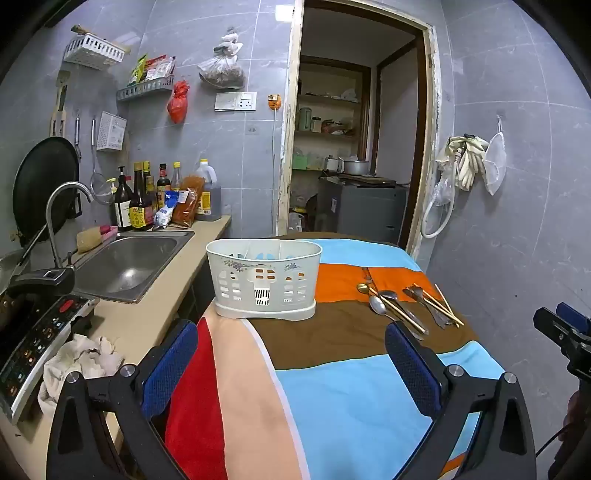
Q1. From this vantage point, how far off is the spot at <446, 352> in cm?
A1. 31.2 centimeters

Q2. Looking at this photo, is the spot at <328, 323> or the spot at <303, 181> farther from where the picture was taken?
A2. The spot at <303, 181>

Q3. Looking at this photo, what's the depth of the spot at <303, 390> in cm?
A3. 25.9 centimeters

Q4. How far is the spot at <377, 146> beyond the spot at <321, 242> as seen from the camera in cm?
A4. 114.6 centimeters

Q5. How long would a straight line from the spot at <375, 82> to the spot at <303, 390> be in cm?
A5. 244.9 centimeters

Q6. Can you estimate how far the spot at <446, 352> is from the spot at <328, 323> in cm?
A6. 23.0 centimeters

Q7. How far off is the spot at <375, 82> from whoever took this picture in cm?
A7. 161.6 centimeters

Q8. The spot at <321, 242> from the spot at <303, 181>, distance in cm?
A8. 165.9 centimeters

